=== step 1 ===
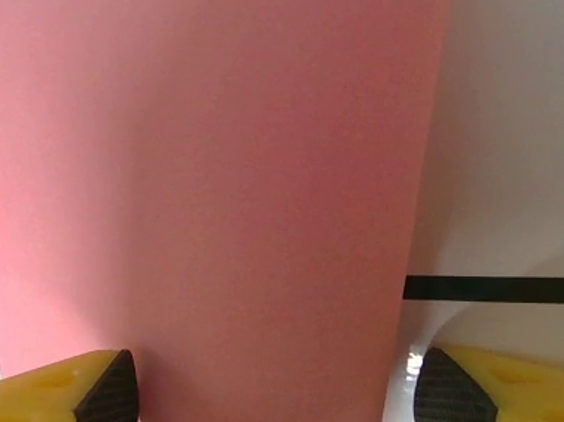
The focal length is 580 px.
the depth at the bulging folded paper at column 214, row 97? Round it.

0.08 m.

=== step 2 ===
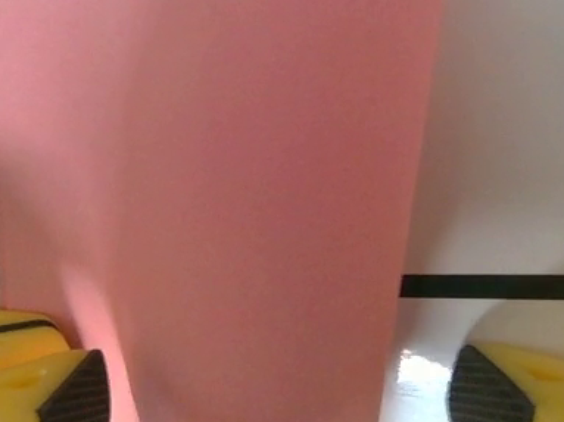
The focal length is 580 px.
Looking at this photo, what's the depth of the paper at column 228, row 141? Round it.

0.09 m.

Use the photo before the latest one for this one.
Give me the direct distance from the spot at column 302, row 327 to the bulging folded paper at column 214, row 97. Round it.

0.04 m.

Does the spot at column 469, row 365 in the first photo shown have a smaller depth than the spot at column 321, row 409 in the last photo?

Yep.

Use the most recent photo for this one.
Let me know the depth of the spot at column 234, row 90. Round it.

0.09 m.

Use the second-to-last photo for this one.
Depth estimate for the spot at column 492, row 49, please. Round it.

0.07 m.

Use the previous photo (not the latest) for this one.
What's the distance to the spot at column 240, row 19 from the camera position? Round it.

0.08 m.

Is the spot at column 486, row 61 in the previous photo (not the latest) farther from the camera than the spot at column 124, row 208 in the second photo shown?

Nope.

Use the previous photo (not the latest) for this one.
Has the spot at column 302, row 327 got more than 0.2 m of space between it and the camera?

Nope.

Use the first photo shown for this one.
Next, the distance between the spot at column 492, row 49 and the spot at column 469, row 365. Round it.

0.04 m.

